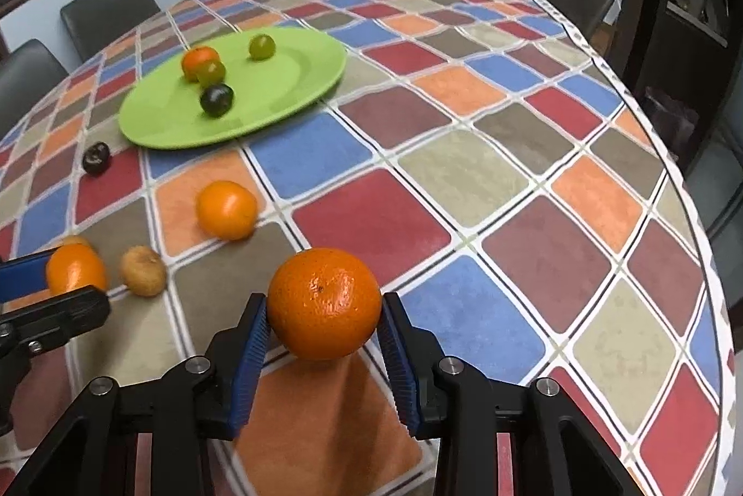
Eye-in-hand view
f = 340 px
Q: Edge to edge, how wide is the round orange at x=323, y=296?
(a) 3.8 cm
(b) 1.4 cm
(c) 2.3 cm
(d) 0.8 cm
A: a
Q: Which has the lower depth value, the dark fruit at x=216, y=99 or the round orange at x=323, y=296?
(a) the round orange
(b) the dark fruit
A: a
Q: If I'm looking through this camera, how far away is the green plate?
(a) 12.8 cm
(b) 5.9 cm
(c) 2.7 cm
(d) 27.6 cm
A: d
